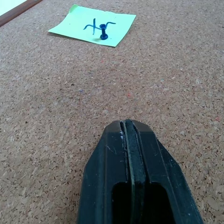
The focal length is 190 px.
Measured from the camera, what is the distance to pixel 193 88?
5.00 inches

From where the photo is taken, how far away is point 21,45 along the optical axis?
0.177 m

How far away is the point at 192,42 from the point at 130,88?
8.0 centimetres

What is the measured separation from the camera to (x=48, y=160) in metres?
0.100

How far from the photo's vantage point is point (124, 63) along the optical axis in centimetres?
14.9

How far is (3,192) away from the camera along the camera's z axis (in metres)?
0.090

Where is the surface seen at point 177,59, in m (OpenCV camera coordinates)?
(0.053, -0.043, 0.149)

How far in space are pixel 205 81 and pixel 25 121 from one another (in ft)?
0.417

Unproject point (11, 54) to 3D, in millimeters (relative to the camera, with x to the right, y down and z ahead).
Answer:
(-95, -55, 169)

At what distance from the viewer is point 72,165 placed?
9.7 cm

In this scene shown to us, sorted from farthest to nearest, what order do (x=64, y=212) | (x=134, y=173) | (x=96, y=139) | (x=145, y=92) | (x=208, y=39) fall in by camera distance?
1. (x=208, y=39)
2. (x=145, y=92)
3. (x=96, y=139)
4. (x=64, y=212)
5. (x=134, y=173)

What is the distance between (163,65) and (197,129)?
6.0cm

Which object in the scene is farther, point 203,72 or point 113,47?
point 113,47

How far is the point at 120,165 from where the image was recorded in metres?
0.064

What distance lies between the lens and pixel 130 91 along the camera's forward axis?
129 mm

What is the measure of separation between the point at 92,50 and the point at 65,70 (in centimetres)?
3.3

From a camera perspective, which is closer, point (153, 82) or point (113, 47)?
point (153, 82)
